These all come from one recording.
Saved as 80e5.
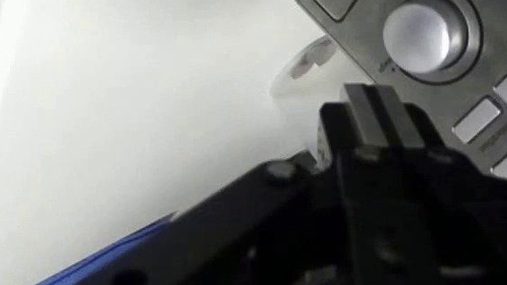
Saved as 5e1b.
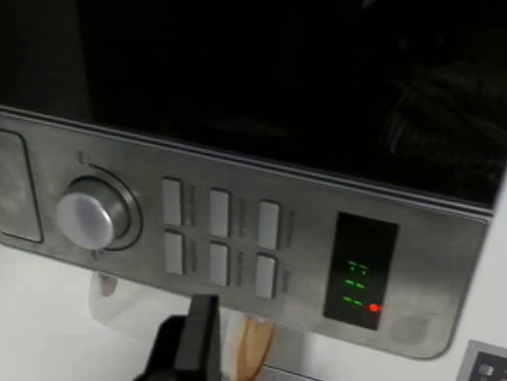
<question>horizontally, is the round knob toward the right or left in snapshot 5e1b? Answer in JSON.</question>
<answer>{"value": "left"}</answer>
